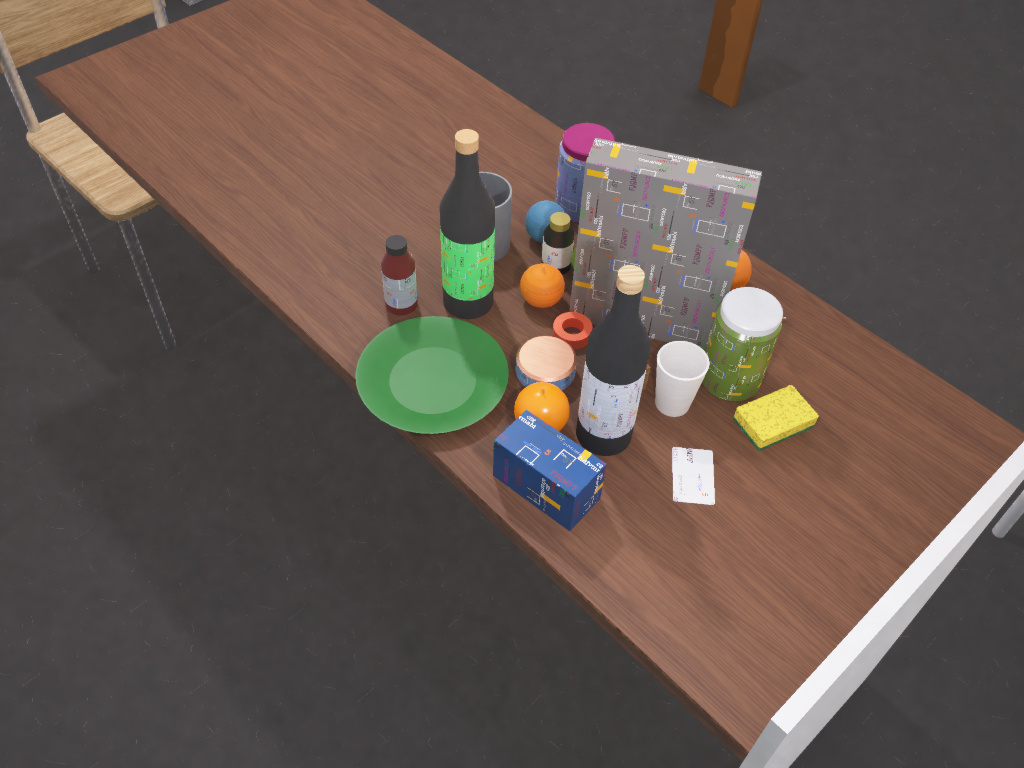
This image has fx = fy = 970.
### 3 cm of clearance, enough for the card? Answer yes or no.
No

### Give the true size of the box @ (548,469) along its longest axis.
15 cm

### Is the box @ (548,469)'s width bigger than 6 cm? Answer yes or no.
Yes

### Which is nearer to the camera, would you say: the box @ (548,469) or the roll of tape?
The box

